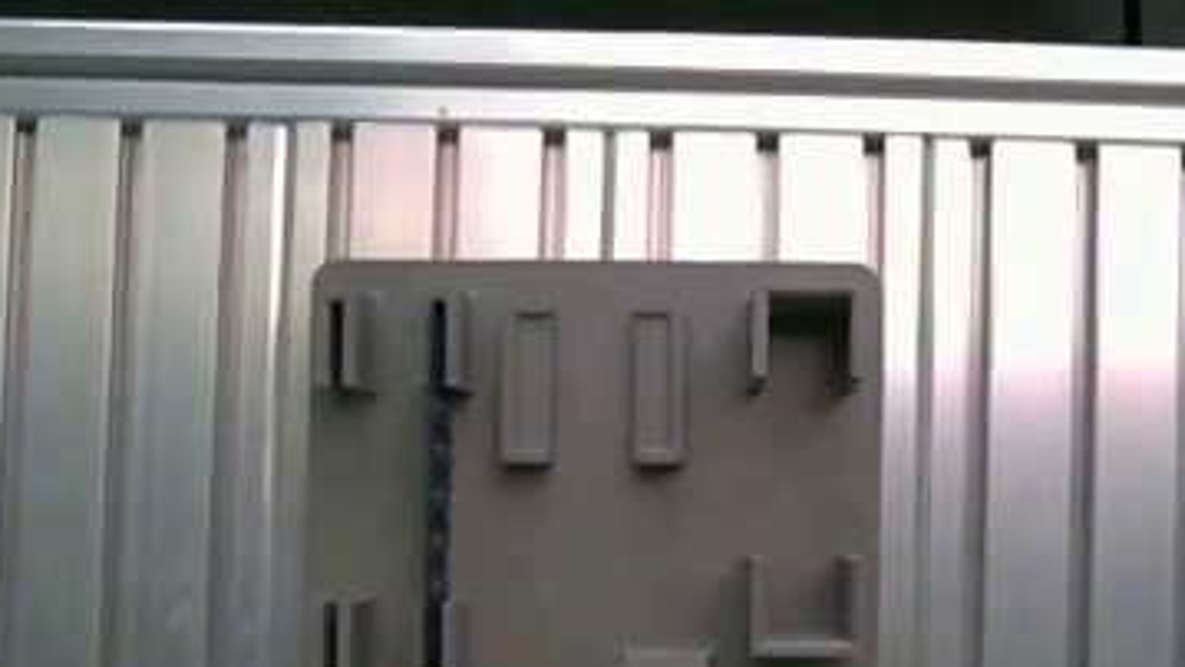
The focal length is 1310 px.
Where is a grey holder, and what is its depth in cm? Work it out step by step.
Pixel: (599, 477)
Edges: (308, 559), (873, 559)
Size in pixels = 873 − 308 = 565 px
Actual size ≈ 20.2 cm
Depth = focal length × actual size ÷ size in pixels = 1310 × 20.2 ÷ 565 = 46.8 cm
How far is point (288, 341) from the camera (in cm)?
48.0
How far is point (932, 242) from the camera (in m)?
0.484
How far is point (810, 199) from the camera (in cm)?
48.3
